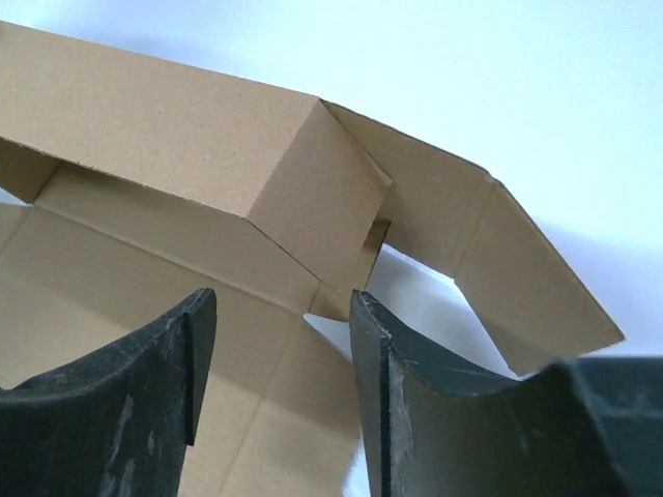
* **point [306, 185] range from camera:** 136 mm
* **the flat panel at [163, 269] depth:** 224 mm
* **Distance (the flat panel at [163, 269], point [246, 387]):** 74 mm
